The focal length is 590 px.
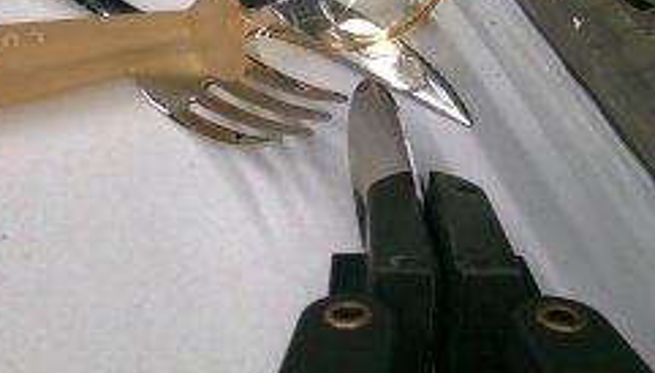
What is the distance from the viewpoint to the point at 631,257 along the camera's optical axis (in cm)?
12.0

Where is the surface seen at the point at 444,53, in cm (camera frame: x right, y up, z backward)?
(2.9, 3.3, -14.4)

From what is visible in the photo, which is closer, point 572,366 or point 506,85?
point 572,366

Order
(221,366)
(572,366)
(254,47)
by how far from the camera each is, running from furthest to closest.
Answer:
(254,47)
(221,366)
(572,366)

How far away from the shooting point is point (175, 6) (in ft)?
0.513

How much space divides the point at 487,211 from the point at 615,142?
0.062 m

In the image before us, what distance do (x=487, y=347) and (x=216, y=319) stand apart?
0.064m

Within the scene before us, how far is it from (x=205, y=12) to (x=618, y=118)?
97mm

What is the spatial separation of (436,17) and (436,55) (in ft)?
0.039

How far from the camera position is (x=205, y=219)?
131 millimetres

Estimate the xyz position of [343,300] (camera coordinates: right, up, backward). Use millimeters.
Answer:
(2, -14, -72)

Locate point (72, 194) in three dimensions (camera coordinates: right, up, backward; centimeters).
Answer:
(-5.7, -0.2, -13.6)

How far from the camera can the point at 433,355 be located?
0.259ft

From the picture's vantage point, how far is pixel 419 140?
0.135 m

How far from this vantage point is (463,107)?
0.450ft

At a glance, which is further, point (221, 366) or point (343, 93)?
point (343, 93)

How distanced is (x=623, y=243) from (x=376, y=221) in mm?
66

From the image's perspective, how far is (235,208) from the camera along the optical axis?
13.1 cm

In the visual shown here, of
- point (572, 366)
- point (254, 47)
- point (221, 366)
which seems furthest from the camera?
point (254, 47)

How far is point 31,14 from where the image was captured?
0.160 m

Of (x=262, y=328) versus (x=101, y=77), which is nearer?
(x=262, y=328)

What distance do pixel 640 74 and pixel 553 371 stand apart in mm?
80

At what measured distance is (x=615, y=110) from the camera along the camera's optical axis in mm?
127
